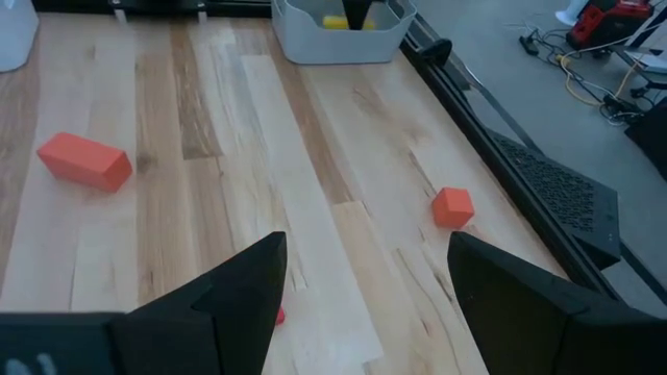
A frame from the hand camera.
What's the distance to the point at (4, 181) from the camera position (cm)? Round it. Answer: 30cm
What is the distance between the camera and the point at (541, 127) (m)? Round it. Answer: 2.07m
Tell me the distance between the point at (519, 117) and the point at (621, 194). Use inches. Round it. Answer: 27in
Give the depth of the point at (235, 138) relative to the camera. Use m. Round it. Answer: 0.38m
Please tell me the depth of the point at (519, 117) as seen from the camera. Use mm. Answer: 2091mm
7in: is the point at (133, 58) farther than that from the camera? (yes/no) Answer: yes
